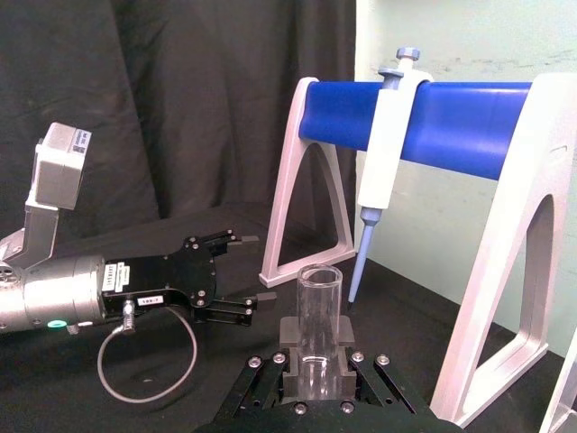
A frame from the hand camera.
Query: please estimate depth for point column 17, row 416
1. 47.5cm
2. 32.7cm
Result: 2
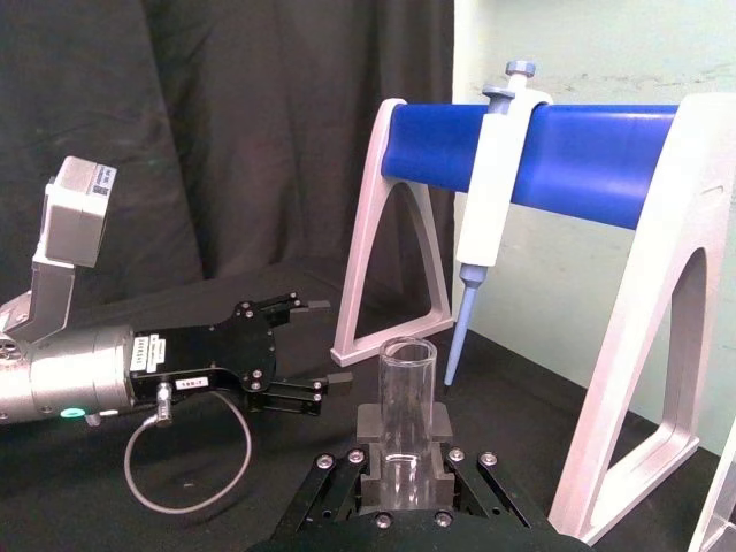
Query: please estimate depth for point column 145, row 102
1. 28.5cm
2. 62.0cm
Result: 2
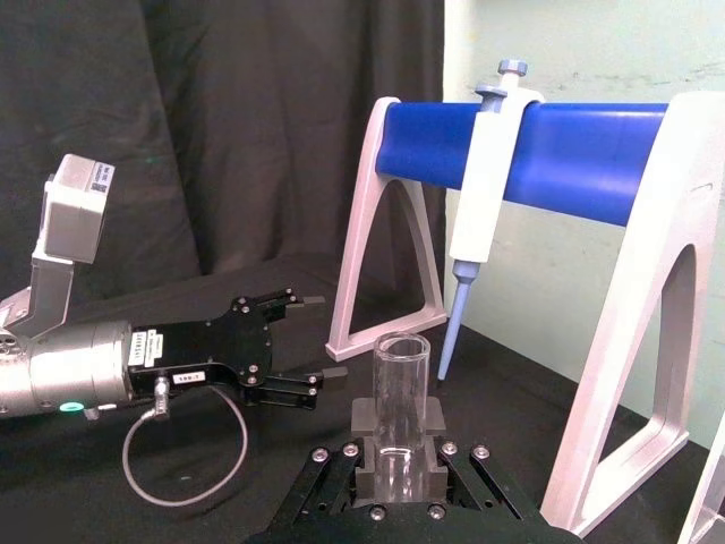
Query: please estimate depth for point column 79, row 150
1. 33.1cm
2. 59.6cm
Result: 2
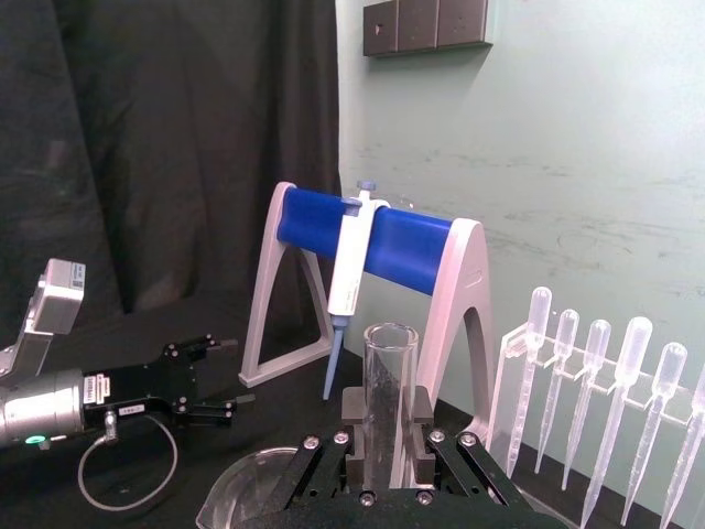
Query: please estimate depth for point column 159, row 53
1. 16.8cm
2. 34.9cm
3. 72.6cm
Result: 3
